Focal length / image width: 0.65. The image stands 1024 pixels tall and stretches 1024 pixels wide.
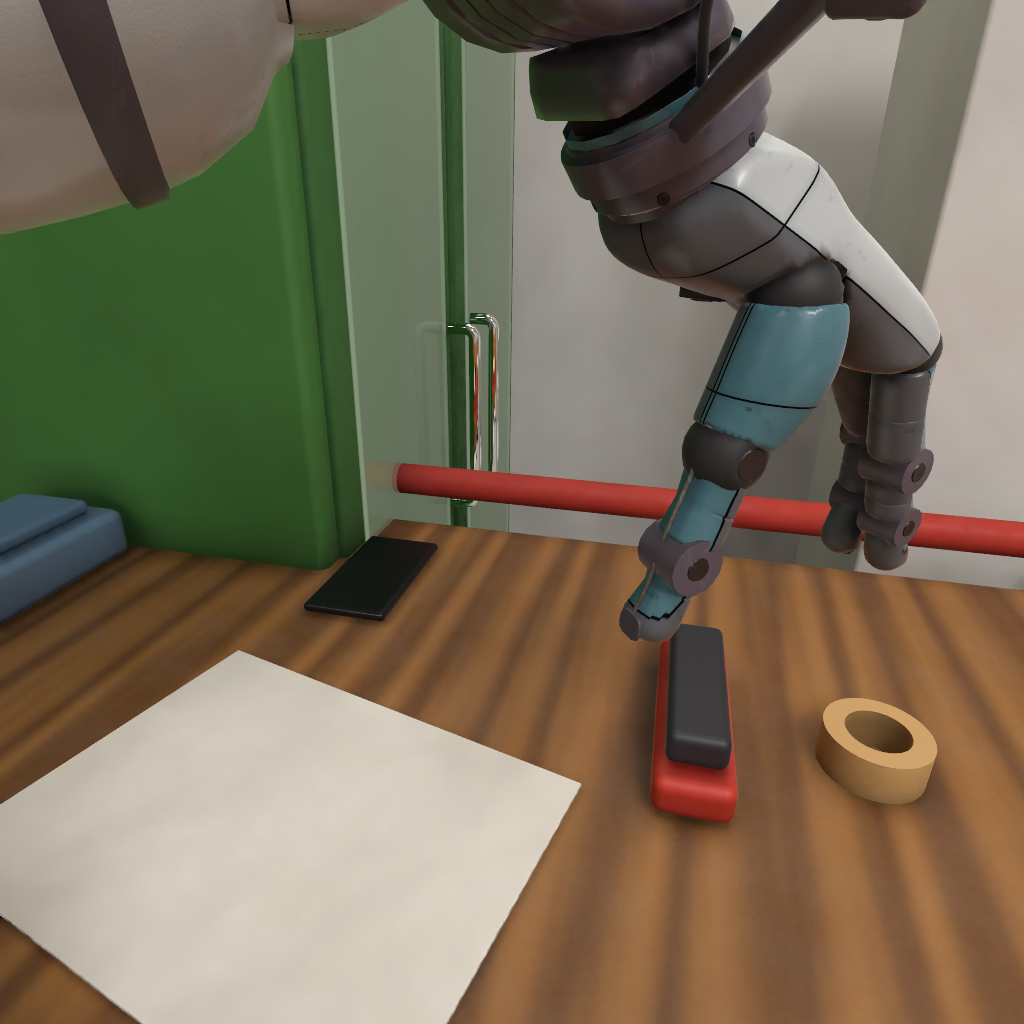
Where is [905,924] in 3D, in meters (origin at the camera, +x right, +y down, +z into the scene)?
(0.201, 0.211, 0.349)

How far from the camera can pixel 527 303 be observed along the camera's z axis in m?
1.520

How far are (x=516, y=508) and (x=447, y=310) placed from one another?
83.7cm

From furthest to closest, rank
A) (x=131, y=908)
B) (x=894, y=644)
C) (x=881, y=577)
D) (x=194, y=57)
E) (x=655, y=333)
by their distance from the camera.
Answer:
(x=655, y=333), (x=881, y=577), (x=894, y=644), (x=131, y=908), (x=194, y=57)

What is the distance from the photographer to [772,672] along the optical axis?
54.1cm

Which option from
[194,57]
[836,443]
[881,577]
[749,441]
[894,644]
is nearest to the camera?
[194,57]

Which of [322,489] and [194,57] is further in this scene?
[322,489]

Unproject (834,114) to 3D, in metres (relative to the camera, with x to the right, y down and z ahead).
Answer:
(0.595, -0.734, 1.260)

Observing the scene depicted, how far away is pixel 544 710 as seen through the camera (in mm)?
496

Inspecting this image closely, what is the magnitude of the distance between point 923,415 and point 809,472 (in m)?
1.339

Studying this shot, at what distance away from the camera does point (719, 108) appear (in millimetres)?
172

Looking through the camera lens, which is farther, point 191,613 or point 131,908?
point 191,613

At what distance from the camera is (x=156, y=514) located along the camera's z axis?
70.6 centimetres

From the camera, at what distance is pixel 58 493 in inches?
28.57

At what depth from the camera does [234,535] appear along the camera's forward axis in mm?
693

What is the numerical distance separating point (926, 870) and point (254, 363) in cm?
61.4

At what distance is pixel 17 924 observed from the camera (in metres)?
0.339

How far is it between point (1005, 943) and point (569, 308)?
134.4 cm

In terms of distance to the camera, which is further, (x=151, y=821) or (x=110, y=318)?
(x=110, y=318)

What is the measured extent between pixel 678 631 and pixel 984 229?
1.897 feet

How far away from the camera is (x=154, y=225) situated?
0.584 m

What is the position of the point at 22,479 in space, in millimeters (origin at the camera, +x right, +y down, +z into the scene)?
(-523, -35, 730)

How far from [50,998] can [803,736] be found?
449 millimetres
